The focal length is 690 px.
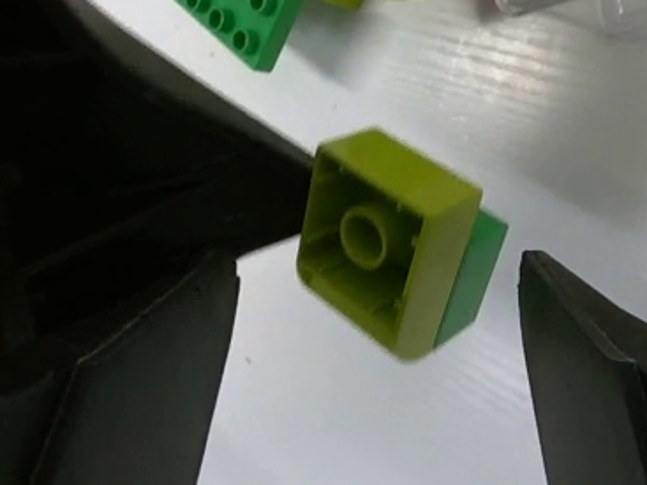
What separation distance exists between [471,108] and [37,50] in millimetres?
156

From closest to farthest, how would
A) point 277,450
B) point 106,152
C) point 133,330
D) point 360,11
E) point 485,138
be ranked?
1. point 133,330
2. point 106,152
3. point 485,138
4. point 360,11
5. point 277,450

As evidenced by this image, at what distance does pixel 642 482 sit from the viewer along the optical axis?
73 millimetres

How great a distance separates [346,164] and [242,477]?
225 mm

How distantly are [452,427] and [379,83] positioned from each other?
0.420ft

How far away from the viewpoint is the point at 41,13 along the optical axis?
10.4 centimetres

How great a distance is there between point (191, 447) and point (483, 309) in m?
0.135

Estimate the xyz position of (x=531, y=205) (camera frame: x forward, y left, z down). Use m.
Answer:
(0.221, -0.068, -0.012)

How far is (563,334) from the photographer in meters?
0.106

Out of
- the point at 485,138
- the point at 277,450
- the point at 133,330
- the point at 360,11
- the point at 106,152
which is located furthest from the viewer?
the point at 277,450

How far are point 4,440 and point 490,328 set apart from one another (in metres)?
0.187

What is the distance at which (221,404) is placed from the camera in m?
0.334

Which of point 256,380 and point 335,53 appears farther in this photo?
point 256,380

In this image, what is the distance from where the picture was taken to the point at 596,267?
0.681 ft

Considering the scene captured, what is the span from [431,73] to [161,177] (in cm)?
12.9

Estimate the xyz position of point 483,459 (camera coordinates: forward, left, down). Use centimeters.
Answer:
(24.2, -5.6, 7.5)

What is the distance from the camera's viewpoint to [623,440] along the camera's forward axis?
79 mm

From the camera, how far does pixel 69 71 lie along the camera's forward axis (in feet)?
0.393

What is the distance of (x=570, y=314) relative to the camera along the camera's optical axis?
0.334ft

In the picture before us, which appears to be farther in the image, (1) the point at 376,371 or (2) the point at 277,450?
(2) the point at 277,450

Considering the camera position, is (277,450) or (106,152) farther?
(277,450)

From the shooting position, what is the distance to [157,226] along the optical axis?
0.151m

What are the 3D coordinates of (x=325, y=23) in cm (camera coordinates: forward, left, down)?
(27.2, -0.1, -8.7)
